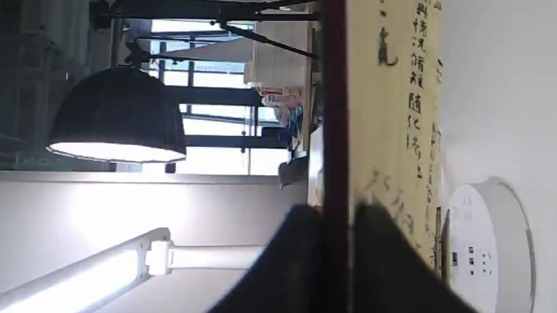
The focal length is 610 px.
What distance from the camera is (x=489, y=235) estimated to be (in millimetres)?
512

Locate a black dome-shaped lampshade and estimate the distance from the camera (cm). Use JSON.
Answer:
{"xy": [117, 116], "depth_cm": 350.3}

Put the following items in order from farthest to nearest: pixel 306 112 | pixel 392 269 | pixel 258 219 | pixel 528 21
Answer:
pixel 258 219
pixel 306 112
pixel 528 21
pixel 392 269

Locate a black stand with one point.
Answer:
[201, 7]

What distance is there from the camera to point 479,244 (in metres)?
0.531

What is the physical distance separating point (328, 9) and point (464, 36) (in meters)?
0.628

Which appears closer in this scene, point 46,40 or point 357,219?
point 357,219

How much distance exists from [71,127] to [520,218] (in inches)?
131.23

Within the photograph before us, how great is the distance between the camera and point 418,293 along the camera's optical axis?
8.2cm

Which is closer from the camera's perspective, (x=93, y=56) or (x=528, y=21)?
(x=528, y=21)

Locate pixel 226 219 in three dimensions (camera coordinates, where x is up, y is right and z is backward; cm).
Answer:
(-36.5, -30.1, -370.9)

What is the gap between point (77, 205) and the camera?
146.97 inches

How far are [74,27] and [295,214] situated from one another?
19.503 feet

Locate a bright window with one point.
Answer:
(222, 125)

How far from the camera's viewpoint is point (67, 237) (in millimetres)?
3712

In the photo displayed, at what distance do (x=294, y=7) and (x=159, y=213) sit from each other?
167.1cm

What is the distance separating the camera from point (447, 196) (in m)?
0.718

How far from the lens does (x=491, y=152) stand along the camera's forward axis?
1.936ft

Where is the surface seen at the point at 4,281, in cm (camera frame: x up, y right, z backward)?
(-68.8, -152.0, -369.9)

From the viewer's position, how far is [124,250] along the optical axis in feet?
1.723
